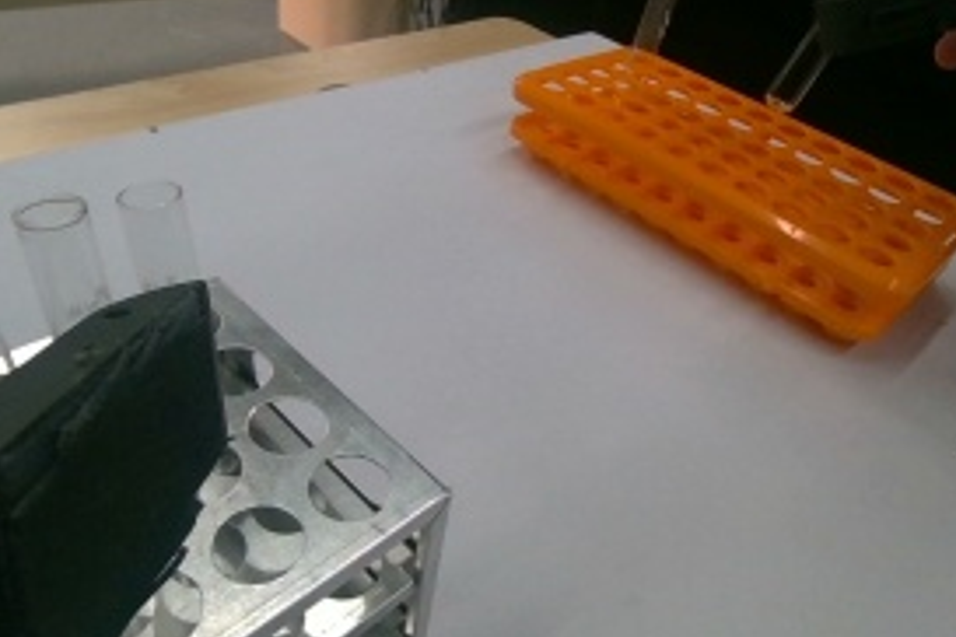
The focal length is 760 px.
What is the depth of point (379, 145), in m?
0.450
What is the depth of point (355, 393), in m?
0.293
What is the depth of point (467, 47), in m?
0.648
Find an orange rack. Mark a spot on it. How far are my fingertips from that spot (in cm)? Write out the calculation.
Where the fingertips would meet: at (582, 307), depth ≈ 11.2 cm
Orange rack: at (831, 232), depth ≈ 36.4 cm
Forward = object depth - fingertip depth = 36.4 - 11.2 = 25.2 cm
Right of the fingertips ≈ 14.2 cm
Down from the fingertips ≈ -3.2 cm
Total distance = √(forward² + right² + down²) = √(25.2² + 14.2² + (-3.2)²) = 29.1 cm
